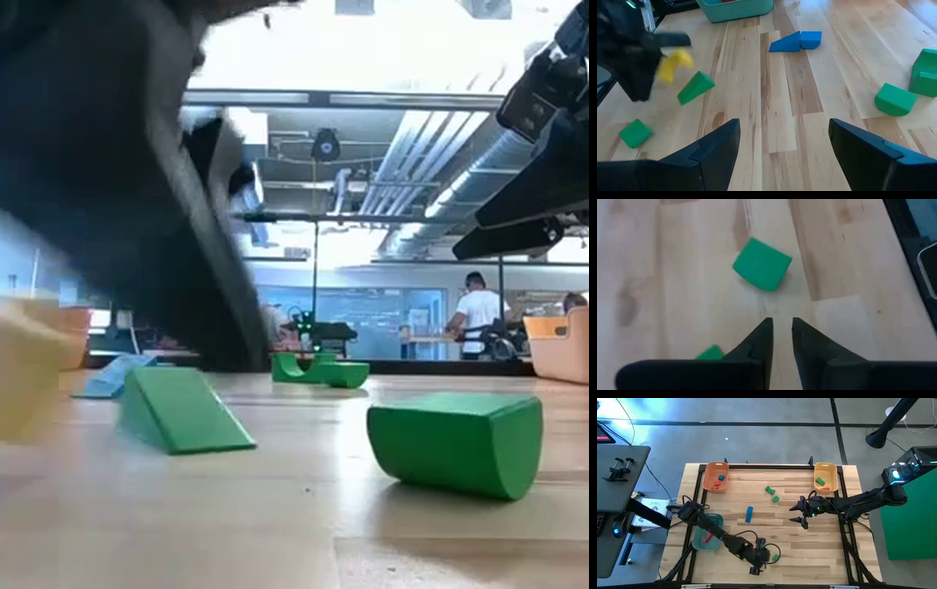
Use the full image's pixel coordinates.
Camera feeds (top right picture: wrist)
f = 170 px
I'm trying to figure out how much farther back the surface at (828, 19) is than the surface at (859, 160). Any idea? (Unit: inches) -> 12.0
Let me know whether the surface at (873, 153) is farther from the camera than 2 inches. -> Yes
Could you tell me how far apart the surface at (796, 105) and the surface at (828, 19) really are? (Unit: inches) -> 9.5
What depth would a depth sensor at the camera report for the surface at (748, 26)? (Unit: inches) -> 16.6
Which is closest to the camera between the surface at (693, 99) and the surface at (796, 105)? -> surface at (796, 105)
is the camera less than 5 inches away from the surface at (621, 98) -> No
